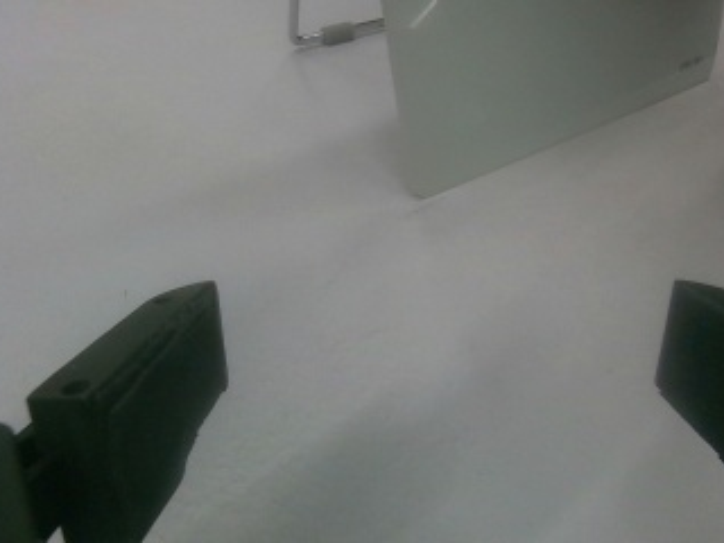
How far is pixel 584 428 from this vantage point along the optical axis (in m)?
0.14

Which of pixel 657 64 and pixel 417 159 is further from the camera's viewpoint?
pixel 657 64

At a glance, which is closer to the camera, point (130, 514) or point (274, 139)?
point (130, 514)

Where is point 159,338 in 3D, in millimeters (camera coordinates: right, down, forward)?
(-30, 10, 75)

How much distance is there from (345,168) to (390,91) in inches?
2.62

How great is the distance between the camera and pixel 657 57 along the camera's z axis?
0.24 meters

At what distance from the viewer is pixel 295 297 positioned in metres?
0.17

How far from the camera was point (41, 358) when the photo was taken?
158mm

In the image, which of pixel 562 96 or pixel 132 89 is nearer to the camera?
pixel 562 96

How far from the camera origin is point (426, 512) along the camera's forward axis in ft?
0.42

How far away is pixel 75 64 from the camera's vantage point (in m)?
0.27

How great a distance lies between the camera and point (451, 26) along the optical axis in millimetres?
181

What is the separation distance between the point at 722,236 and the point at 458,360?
0.13 metres

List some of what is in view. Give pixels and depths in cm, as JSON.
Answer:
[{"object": "board", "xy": [550, 78], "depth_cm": 21.4}]

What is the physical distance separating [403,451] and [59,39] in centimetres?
29.4

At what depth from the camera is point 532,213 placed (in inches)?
7.90

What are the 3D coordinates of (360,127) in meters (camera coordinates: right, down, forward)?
(0.000, -0.069, 0.236)

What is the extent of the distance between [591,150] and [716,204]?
0.06m
